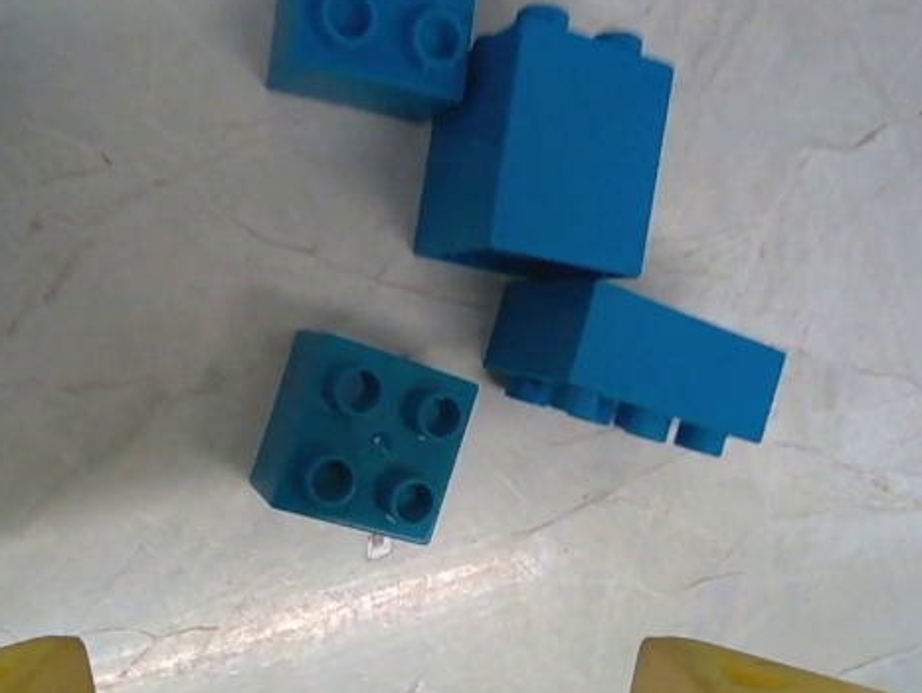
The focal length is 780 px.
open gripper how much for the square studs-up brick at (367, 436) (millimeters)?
Best guess: 35 mm.
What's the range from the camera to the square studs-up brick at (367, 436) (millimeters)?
About 138 mm from the camera.
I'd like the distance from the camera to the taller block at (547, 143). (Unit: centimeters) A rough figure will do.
Maybe 13 cm.
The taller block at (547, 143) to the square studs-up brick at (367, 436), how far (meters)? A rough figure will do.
I get 0.06 m.
